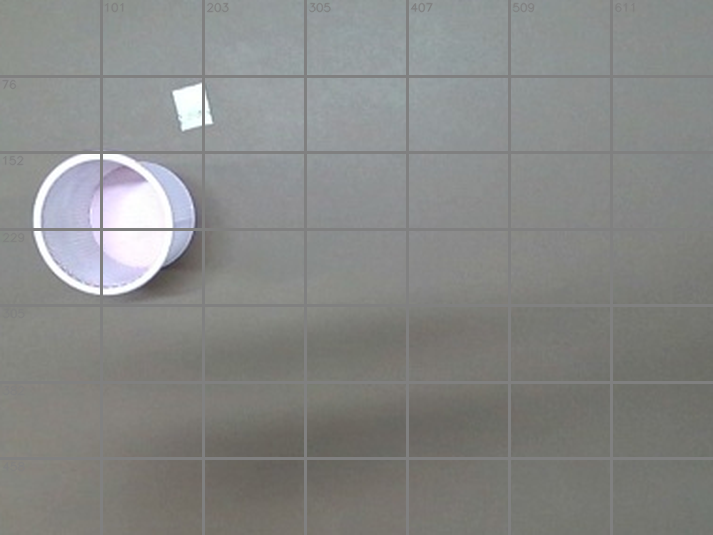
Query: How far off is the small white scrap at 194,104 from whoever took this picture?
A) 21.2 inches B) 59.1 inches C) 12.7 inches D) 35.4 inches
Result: A
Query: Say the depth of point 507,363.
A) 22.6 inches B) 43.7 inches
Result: A
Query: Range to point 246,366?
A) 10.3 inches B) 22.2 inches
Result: B
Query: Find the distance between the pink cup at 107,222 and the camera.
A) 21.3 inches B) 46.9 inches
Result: A
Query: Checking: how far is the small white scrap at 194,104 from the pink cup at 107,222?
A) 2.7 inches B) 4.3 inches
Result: B
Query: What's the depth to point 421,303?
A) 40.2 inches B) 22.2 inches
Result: B
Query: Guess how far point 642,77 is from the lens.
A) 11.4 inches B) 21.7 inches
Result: B
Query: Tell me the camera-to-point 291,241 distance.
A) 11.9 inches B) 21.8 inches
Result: B
